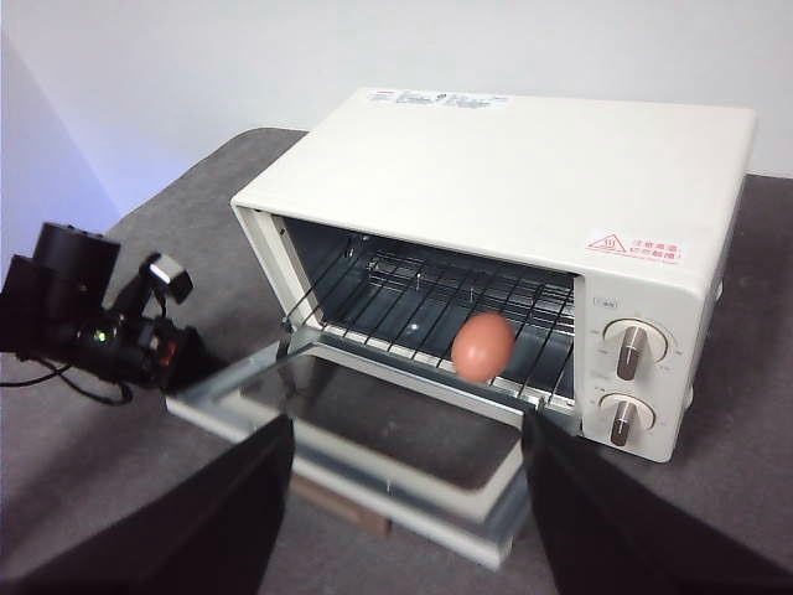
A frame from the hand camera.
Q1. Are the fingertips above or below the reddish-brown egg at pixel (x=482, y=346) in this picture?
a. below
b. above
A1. a.

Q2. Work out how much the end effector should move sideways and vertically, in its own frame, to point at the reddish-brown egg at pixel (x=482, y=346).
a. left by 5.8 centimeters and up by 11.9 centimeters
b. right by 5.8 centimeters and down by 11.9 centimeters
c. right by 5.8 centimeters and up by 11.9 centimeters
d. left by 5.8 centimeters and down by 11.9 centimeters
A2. b.

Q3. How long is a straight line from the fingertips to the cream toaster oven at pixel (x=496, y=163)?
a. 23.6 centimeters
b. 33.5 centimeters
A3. b.

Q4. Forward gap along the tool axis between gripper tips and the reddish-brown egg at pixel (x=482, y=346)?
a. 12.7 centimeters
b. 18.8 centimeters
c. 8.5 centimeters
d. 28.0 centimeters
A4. d.

